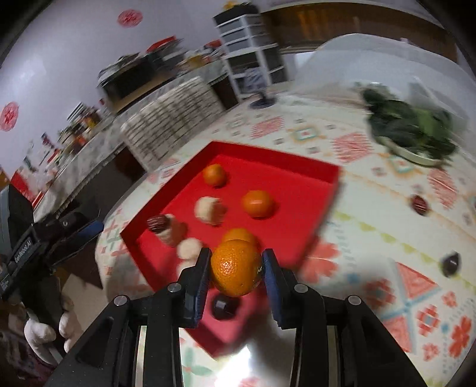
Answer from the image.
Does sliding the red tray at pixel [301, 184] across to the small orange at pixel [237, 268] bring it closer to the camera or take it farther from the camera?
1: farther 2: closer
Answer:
2
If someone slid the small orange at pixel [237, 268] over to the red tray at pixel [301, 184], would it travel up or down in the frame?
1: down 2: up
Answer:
2
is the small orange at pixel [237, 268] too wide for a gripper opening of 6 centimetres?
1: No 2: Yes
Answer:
1
